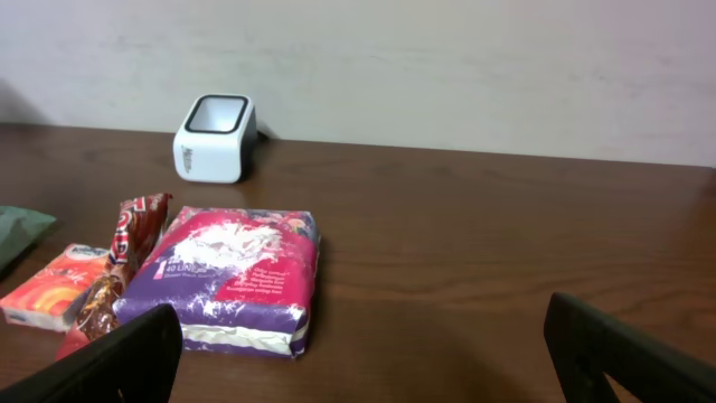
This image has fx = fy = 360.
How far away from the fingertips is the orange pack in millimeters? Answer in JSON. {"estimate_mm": 289}
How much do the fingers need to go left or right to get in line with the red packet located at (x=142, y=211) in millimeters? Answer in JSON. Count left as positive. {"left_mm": 192}
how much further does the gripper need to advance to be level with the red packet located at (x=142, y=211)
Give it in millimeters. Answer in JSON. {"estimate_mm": 217}
